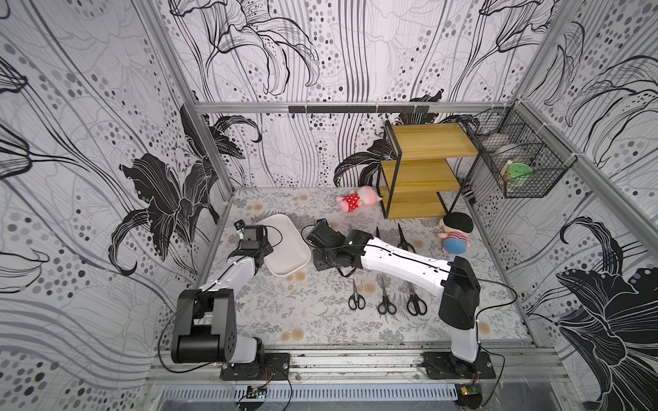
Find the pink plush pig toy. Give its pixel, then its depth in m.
(366, 195), 1.118 m
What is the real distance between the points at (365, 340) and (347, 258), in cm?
39.2
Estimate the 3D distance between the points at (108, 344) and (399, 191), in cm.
98.6
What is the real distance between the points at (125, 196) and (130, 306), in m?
0.304
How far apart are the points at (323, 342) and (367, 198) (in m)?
0.595
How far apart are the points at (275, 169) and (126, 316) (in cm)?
75.8
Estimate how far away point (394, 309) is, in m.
0.862
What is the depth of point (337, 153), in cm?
113.6
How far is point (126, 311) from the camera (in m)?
0.680
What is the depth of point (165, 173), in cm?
81.4
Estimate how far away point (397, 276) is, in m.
0.539
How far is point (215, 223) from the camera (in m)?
1.149
